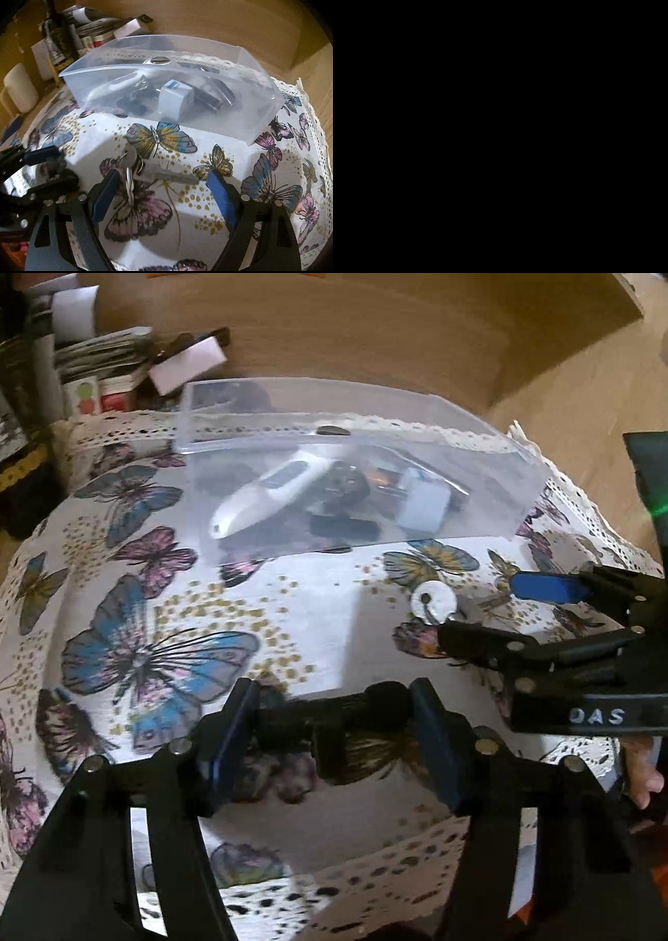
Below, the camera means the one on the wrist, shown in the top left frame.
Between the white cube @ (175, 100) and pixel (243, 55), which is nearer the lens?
the white cube @ (175, 100)
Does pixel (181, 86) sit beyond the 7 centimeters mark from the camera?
yes
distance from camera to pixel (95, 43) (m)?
0.224 meters
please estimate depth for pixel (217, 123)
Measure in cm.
12.7 centimeters
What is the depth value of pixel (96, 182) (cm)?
11.3 centimeters
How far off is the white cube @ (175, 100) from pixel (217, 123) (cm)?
5.1 centimeters
